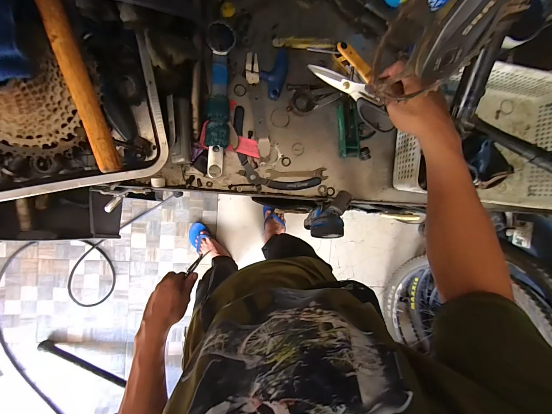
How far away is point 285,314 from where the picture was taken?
34.8cm

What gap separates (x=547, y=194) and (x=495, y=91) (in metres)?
0.230

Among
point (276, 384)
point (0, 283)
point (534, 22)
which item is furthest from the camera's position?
point (0, 283)

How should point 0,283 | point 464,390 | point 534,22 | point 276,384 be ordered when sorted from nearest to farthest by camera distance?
point 464,390, point 276,384, point 534,22, point 0,283

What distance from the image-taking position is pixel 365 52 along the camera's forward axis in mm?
534

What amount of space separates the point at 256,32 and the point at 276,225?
90.8cm

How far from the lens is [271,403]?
22.8 centimetres

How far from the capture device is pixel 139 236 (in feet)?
4.142

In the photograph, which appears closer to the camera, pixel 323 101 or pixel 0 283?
pixel 323 101

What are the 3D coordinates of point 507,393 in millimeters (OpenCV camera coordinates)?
(172, 138, 199)

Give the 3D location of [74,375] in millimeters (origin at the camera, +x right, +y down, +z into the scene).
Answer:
(-932, 779, 1243)

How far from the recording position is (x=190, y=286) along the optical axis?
0.543 metres

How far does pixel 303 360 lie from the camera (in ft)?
0.841

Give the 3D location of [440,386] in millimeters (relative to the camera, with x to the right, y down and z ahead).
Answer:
(129, 140, 210)

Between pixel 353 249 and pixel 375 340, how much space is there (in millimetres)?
1217

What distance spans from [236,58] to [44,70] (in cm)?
28.3

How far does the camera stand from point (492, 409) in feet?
0.615

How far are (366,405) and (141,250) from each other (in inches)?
50.41

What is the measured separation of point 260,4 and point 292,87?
15.4cm

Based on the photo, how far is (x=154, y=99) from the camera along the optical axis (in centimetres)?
38.3

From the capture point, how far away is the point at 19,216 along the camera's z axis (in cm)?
61.7

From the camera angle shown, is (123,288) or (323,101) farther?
(123,288)

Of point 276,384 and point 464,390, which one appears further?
point 276,384
